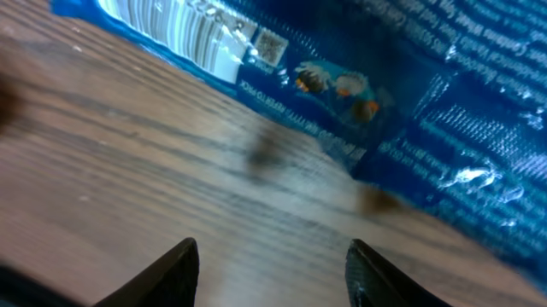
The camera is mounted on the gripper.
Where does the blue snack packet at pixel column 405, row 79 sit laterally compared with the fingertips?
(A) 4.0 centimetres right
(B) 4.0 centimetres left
A
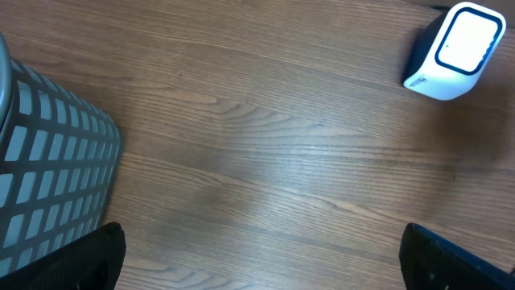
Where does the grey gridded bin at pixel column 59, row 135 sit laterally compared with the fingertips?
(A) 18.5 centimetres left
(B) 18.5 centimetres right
A
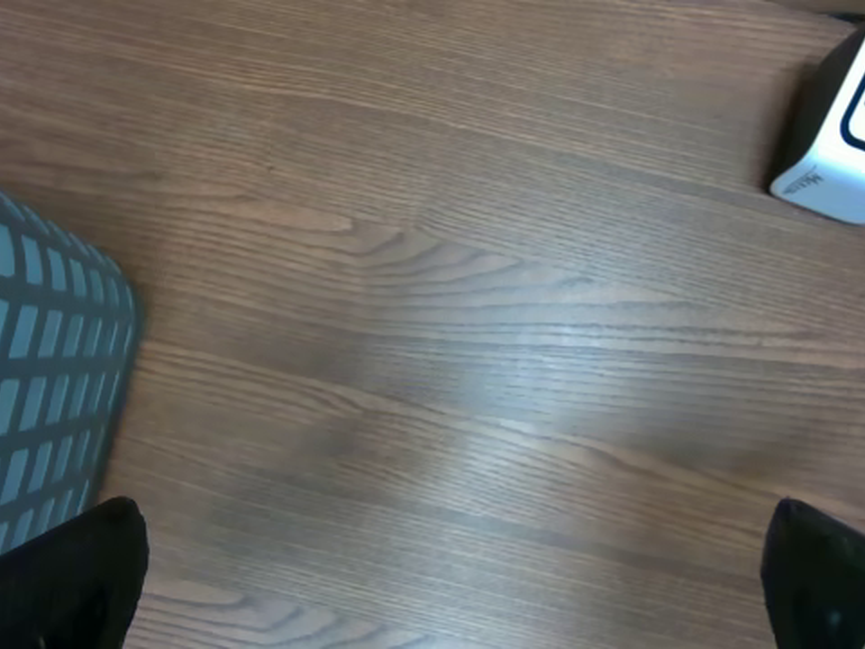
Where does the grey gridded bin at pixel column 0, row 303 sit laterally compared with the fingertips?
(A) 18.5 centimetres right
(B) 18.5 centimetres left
B
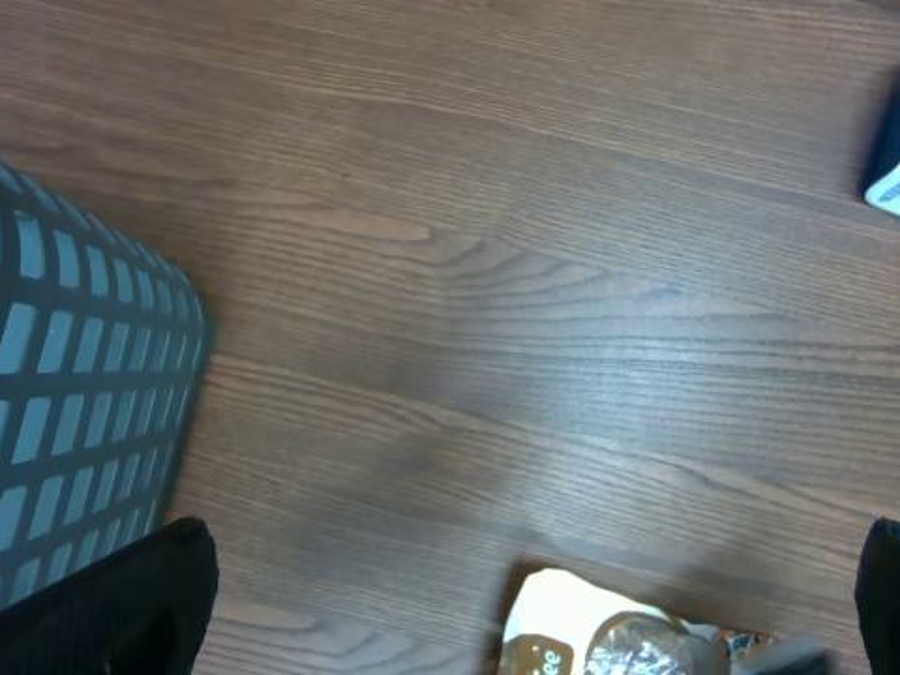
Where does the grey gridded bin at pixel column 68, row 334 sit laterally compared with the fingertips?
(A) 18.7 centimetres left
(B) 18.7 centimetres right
A
